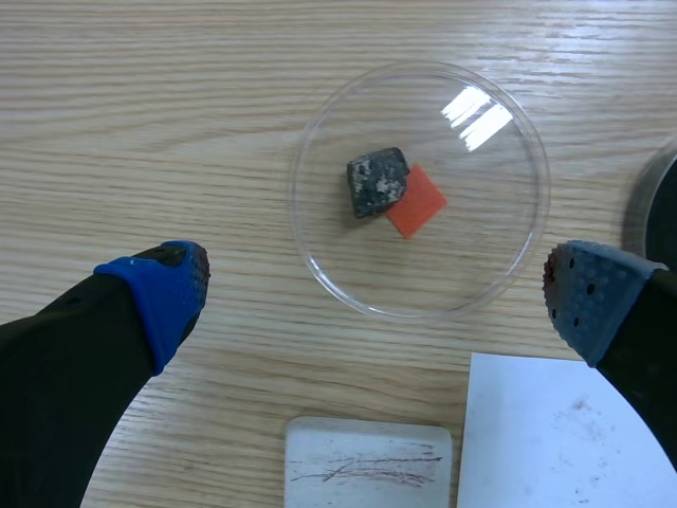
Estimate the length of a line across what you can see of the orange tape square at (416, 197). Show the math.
True size ≈ 2.1 cm
Opposite edges: (390, 221), (433, 183)
Size in the image = √((433 − 390)² + (221 − 183)²) = 57 px
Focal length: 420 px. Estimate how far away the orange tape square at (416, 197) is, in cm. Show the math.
Distance = focal length × true size ÷ size in the image = 420 × 2.1 ÷ 57 = 15.5 cm
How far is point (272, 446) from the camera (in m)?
0.17
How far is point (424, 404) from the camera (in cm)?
16.3
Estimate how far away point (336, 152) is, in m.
0.16
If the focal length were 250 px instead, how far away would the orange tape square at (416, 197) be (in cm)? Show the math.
Distance = focal length × true size ÷ size in the image = 250 × 2.1 ÷ 57 = 9.2 cm
